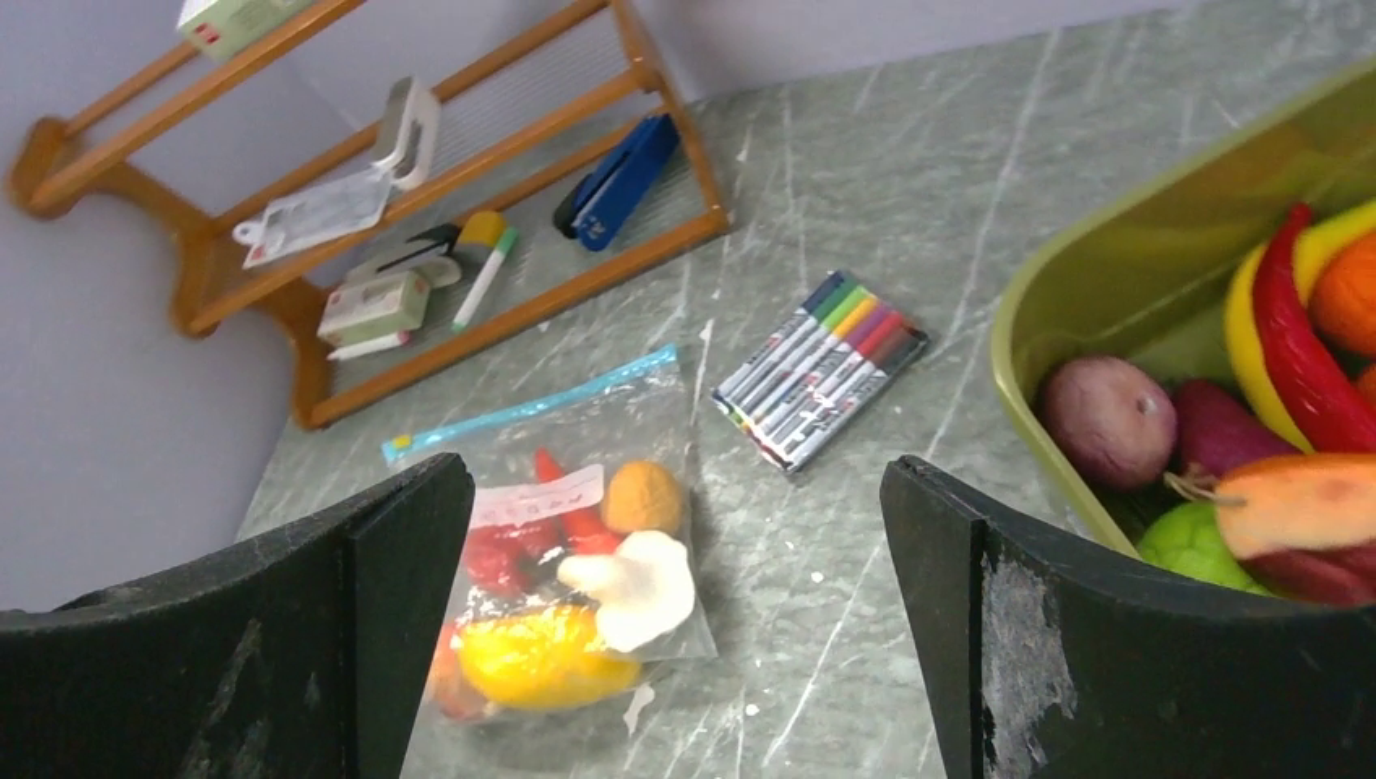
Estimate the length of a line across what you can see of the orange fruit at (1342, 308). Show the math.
Actual size ~ 5.1 cm
Edges: (1342, 250), (1342, 348)
Size in pixels = 348 - 250 = 98 px
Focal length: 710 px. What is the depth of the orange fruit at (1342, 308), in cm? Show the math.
Distance from the camera = focal length * actual size / size in pixels = 710 * 5.1 / 98 = 36.9 cm
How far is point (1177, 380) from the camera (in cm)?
41.4
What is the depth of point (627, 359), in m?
0.62
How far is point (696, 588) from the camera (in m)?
0.49
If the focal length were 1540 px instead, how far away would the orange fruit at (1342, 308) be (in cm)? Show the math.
Distance from the camera = focal length * actual size / size in pixels = 1540 * 5.1 / 98 = 80.1 cm
